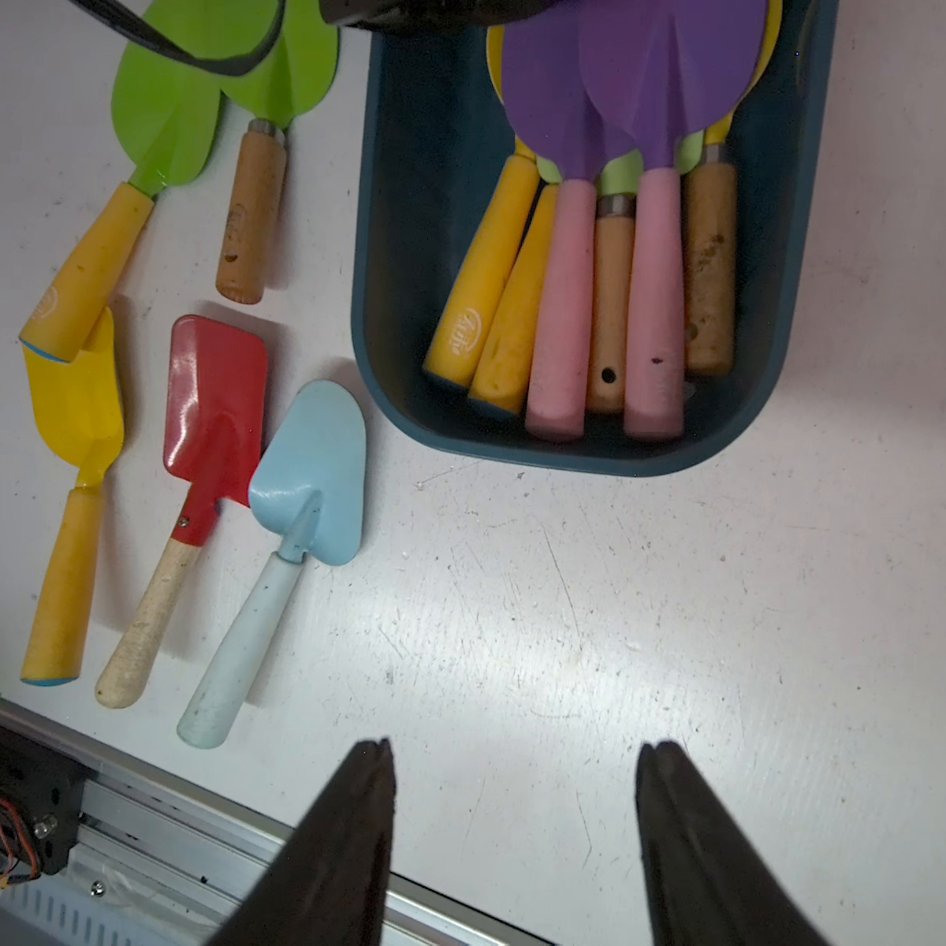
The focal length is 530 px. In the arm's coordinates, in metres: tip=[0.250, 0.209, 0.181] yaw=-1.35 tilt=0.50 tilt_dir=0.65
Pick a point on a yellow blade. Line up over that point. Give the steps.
Yellow blade: at (76, 396)
Going straight down, the gripper lands at: (606, 576)
Offset right in the picture ~ -0.315 m
Offset up in the picture ~ 0.089 m
Picture right, in the arm's axes = (cos(yaw), sin(yaw)) = (cos(-1.35), sin(-1.35)) = (0.219, -0.976)
Picture up, in the arm's axes = (-sin(yaw), cos(yaw)) = (0.976, 0.219)
Move = offset right * picture right + offset up * picture up = -0.315 * (0.219, -0.976) + 0.089 * (0.976, 0.219) = (0.018, 0.327) m
Goal = tip + move = (0.250, 0.209) + (0.018, 0.327) = (0.268, 0.536) m
Length of the move = sqrt(0.018**2 + 0.327**2) = 0.327 m
Already lined up (within 0.02 m)? 0.327 >= 0.02, so no
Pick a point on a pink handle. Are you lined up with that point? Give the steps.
Pink handle: at (654, 323)
Going straight down, the gripper lands at: (606, 576)
Offset right in the picture ~ 0.022 m
Offset up in the picture ~ 0.106 m
Picture right, in the arm's axes = (cos(yaw), sin(yaw)) = (cos(-1.35), sin(-1.35)) = (0.219, -0.976)
Picture up, in the arm's axes = (-sin(yaw), cos(yaw)) = (0.976, 0.219)
Move = offset right * picture right + offset up * picture up = 0.022 * (0.219, -0.976) + 0.106 * (0.976, 0.219) = (0.108, 0.002) m
Goal = tip + move = (0.250, 0.209) + (0.108, 0.002) = (0.358, 0.211) m
Length of the move = sqrt(0.108**2 + 0.002**2) = 0.108 m
Lined up (within 0.02 m)? 0.108 >= 0.02, so no
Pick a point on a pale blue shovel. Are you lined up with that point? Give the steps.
Pale blue shovel: at (307, 481)
Going straight down, the gripper lands at: (606, 576)
Offset right in the picture ~ -0.164 m
Offset up in the picture ~ 0.043 m
Picture right, in the arm's axes = (cos(yaw), sin(yaw)) = (cos(-1.35), sin(-1.35)) = (0.219, -0.976)
Picture up, in the arm's axes = (-sin(yaw), cos(yaw)) = (0.976, 0.219)
Move = offset right * picture right + offset up * picture up = -0.164 * (0.219, -0.976) + 0.043 * (0.976, 0.219) = (0.006, 0.169) m
Goal = tip + move = (0.250, 0.209) + (0.006, 0.169) = (0.256, 0.378) m
Length of the move = sqrt(0.006**2 + 0.169**2) = 0.169 m
Lined up (within 0.02 m)? 0.169 >= 0.02, so no
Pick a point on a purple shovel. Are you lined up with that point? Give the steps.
Purple shovel: at (664, 54)
Going straight down, the gripper lands at: (606, 576)
Offset right in the picture ~ 0.025 m
Offset up in the picture ~ 0.204 m
Picture right, in the arm's axes = (cos(yaw), sin(yaw)) = (cos(-1.35), sin(-1.35)) = (0.219, -0.976)
Picture up, in the arm's axes = (-sin(yaw), cos(yaw)) = (0.976, 0.219)
Move = offset right * picture right + offset up * picture up = 0.025 * (0.219, -0.976) + 0.204 * (0.976, 0.219) = (0.205, 0.020) m
Goal = tip + move = (0.250, 0.209) + (0.205, 0.020) = (0.455, 0.229) m
Length of the move = sqrt(0.205**2 + 0.020**2) = 0.206 m
Lined up (within 0.02 m)? 0.206 >= 0.02, so no
